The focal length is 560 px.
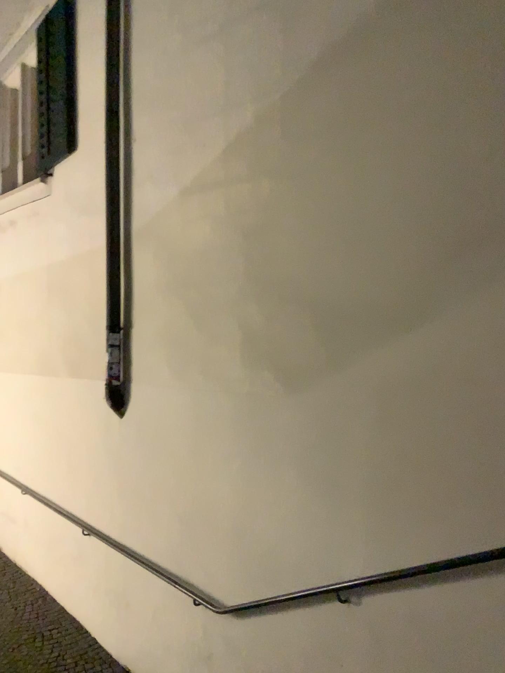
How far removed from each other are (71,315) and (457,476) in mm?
3563

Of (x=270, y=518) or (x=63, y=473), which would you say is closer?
(x=270, y=518)

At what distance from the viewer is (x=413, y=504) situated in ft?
6.95

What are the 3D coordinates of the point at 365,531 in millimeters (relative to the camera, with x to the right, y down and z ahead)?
(465, 823, 2285)

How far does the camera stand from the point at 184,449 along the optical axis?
3.33 meters

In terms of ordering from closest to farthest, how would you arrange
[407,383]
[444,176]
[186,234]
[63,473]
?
[444,176] < [407,383] < [186,234] < [63,473]

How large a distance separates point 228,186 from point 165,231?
672 millimetres

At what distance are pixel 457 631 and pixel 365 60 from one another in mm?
2166

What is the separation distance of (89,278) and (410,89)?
3.24 meters

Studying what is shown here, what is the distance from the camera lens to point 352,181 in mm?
2324

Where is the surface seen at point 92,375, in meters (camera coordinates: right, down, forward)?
(-1.29, 0.38, 4.55)

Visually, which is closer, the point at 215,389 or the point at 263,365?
the point at 263,365

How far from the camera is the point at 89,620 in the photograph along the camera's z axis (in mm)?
4406

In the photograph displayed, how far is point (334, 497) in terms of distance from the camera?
2420 millimetres

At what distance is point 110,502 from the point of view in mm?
4086

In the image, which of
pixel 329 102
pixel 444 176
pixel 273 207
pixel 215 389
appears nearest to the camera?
pixel 444 176

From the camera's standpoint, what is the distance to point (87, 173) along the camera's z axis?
455cm

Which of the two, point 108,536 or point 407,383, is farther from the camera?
point 108,536

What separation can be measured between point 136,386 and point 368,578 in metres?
2.07

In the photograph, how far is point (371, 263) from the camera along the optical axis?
2273 millimetres

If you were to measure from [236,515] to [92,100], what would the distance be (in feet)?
10.8

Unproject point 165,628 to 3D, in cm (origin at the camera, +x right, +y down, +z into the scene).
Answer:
(-53, 186, 348)

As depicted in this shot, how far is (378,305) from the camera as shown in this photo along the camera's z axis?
2250 mm
